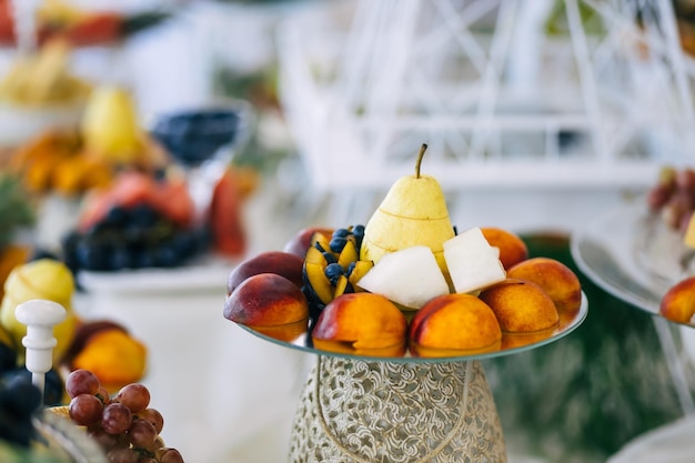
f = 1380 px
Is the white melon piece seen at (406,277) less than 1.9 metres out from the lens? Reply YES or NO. YES
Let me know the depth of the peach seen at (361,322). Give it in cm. 95.6 centimetres
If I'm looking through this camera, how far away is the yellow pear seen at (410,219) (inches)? 40.7 inches
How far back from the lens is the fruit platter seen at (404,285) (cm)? 100.2 centimetres
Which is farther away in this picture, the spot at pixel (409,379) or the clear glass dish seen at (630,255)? the clear glass dish seen at (630,255)
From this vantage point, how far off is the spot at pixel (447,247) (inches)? 40.1 inches
